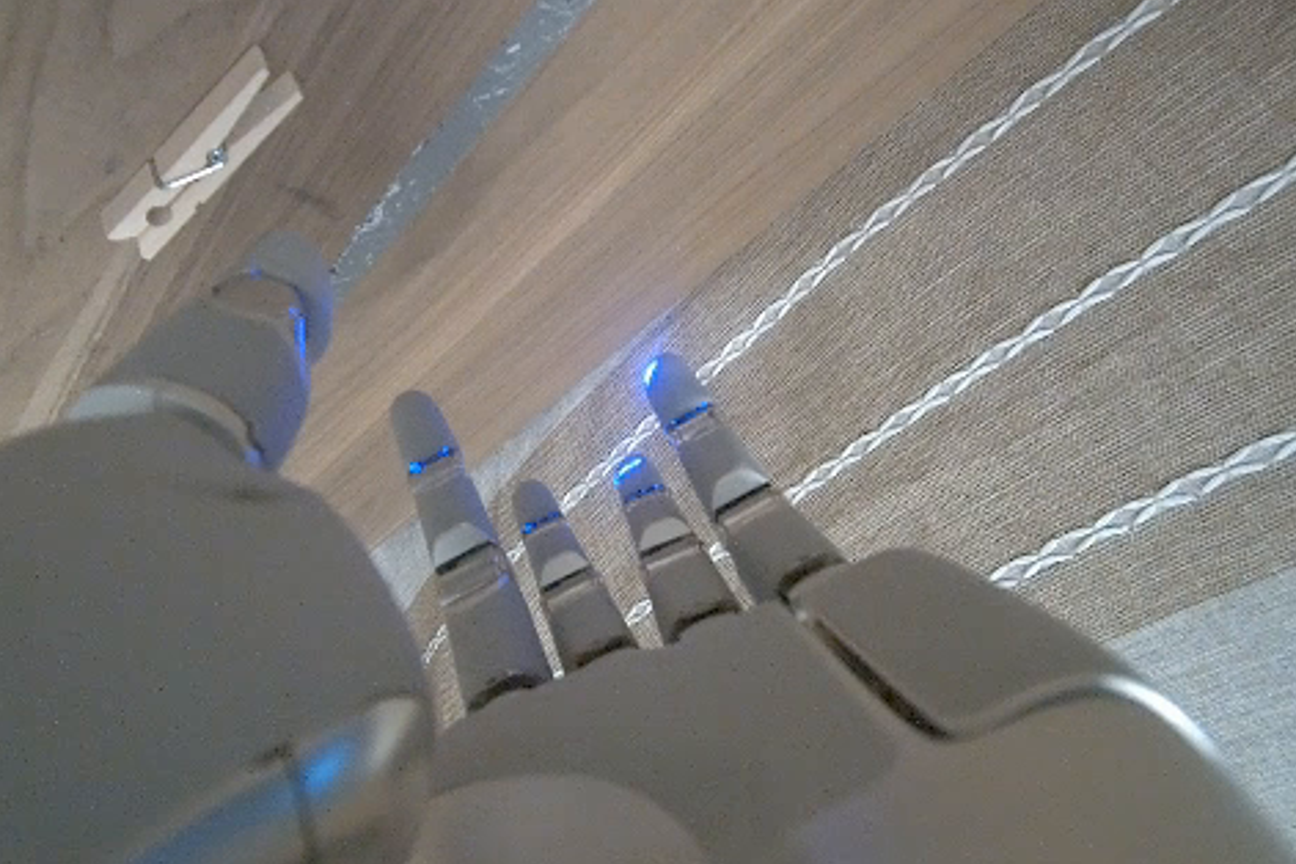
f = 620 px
how long the clothespin in real life
Roughly is fine.

Roughly 64 mm.

